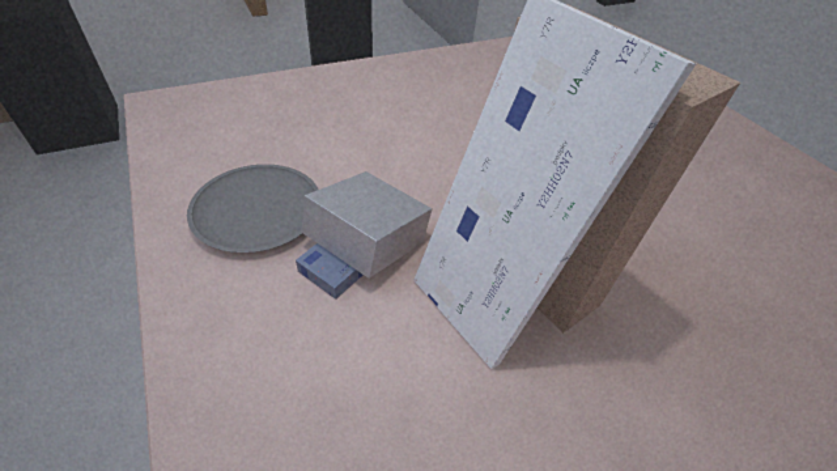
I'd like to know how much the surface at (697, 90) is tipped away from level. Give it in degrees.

0 deg

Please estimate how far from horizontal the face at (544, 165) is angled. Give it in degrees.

73 deg

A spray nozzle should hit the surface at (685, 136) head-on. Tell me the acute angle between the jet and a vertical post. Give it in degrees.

90 deg

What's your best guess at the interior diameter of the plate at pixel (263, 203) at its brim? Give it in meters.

0.127 m

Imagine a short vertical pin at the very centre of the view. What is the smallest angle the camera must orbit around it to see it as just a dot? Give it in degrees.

43 deg

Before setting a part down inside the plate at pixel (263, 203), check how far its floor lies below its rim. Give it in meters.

0.009 m

